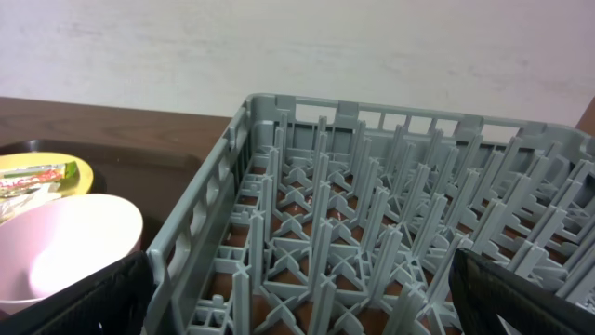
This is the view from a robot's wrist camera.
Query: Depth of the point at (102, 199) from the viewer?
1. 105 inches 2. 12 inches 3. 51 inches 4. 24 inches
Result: 2
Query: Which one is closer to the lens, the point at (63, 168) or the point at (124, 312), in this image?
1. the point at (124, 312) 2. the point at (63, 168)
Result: 1
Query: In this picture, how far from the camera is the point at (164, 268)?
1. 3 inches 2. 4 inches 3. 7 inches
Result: 3
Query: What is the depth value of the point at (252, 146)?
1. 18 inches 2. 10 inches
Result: 1
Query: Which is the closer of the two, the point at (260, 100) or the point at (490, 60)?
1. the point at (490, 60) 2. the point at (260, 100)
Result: 2
